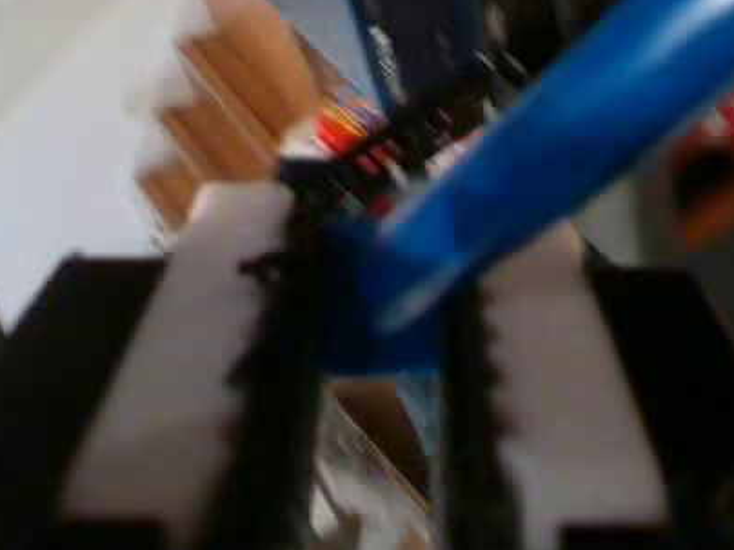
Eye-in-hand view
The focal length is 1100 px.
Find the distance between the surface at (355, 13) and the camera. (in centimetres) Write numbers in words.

thirty-four centimetres

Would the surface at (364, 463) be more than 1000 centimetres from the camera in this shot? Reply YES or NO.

NO

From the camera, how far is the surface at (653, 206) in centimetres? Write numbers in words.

two hundred twelve centimetres

